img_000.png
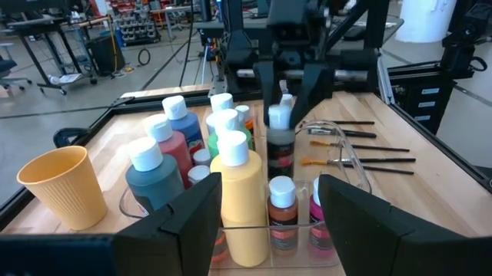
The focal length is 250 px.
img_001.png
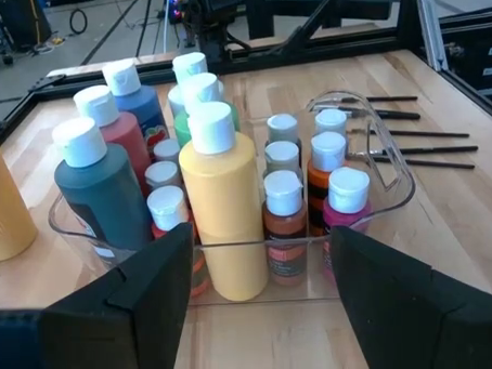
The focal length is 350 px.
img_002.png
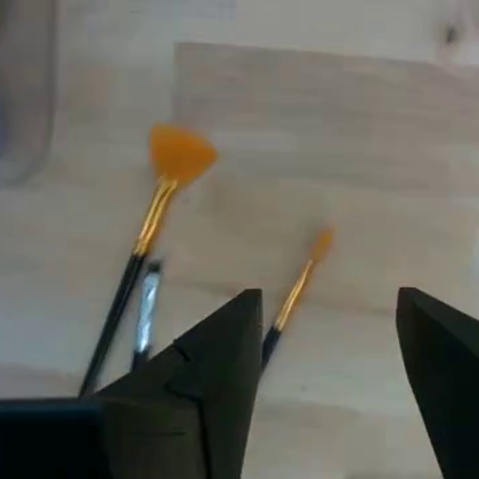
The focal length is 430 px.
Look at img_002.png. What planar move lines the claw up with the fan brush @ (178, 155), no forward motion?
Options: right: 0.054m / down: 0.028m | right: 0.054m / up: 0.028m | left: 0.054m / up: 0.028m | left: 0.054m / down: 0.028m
left: 0.054m / up: 0.028m
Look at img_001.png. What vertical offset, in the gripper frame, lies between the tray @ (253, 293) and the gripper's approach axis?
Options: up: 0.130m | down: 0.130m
down: 0.130m
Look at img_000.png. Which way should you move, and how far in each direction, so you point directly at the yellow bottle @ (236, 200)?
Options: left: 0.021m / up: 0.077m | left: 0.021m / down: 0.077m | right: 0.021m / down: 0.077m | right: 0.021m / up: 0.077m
left: 0.021m / down: 0.077m
